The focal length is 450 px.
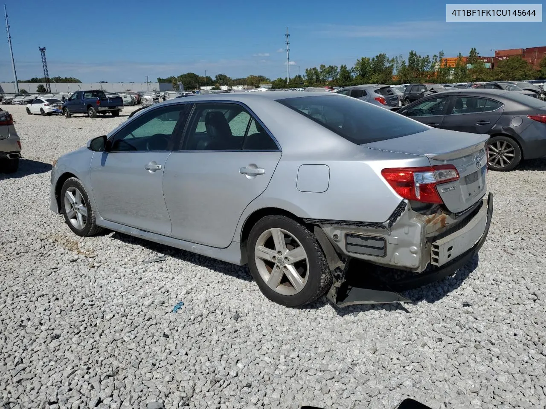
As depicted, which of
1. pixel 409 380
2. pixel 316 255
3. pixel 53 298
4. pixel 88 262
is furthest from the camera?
pixel 88 262

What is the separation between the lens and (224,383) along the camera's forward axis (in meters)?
2.74

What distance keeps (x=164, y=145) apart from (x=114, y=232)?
190 centimetres

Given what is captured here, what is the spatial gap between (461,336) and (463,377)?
1.53ft

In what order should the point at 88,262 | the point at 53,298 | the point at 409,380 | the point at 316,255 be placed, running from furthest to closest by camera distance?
the point at 88,262
the point at 53,298
the point at 316,255
the point at 409,380

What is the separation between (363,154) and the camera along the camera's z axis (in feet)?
9.84

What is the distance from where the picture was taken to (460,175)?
308 centimetres

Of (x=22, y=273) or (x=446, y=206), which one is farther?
(x=22, y=273)

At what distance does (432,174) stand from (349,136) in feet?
2.26

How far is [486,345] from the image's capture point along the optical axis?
2.98m

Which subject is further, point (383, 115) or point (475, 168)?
point (383, 115)

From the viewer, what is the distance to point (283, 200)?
3215mm

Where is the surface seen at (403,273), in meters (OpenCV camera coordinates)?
(0.95, 0.50, 3.28)

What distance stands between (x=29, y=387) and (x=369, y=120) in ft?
10.2

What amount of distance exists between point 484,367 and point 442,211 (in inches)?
39.6

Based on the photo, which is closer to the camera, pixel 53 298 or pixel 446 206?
pixel 446 206

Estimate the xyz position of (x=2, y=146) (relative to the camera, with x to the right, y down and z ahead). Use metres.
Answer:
(-5.51, -1.19, 9.16)

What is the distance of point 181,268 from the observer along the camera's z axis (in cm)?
444

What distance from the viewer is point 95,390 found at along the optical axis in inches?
106

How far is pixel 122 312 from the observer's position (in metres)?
3.61

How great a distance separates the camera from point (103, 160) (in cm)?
474

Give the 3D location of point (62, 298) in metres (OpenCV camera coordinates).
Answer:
(-1.81, 0.81, 3.87)

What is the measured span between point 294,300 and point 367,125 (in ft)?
4.90
